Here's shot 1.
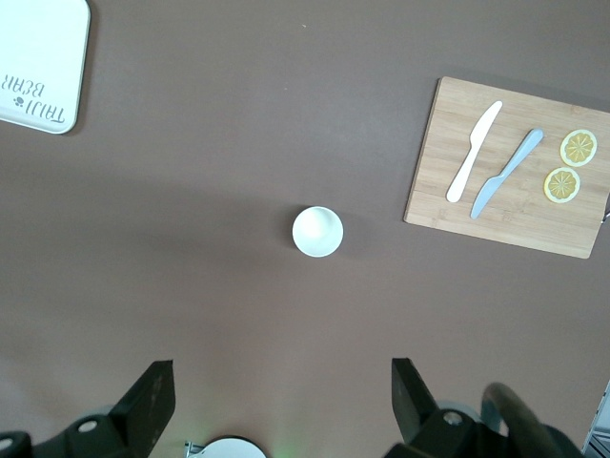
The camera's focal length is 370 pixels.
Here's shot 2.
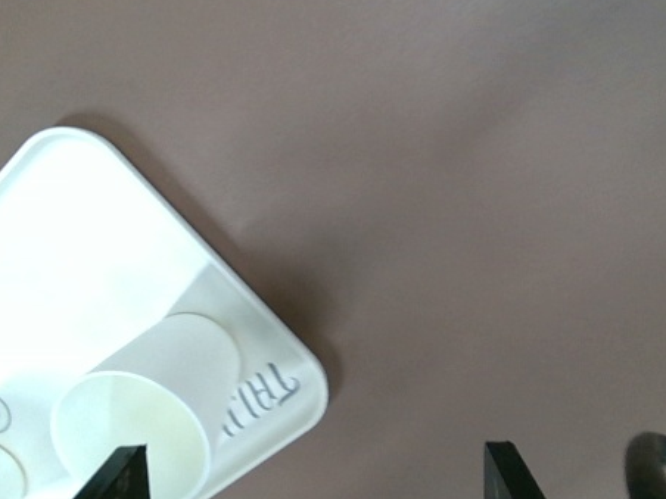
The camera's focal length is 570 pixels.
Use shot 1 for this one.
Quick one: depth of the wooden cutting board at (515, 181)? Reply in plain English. The picture puts the wooden cutting board at (515, 181) at a depth of 61.0 cm.
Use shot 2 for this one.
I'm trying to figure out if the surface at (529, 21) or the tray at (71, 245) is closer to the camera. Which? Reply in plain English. Comparing the surface at (529, 21) with the tray at (71, 245), the nearer to the camera is the surface at (529, 21).
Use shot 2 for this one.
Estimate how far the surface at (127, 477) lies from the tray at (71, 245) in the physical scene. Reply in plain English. Measured in 3D, the distance from the tray at (71, 245) to the surface at (127, 477) is 22.3 cm.
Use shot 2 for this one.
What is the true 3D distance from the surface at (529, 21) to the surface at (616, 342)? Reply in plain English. The direct distance between the surface at (529, 21) and the surface at (616, 342) works out to 17.6 cm.
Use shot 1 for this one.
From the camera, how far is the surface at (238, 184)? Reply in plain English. The picture puts the surface at (238, 184) at a depth of 62.3 cm.
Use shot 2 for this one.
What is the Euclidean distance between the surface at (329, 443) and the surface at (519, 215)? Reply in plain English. The distance from the surface at (329, 443) to the surface at (519, 215) is 18.1 cm.
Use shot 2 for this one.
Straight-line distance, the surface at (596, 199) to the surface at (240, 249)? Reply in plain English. Measured point to point, the surface at (596, 199) and the surface at (240, 249) are 18.9 cm apart.
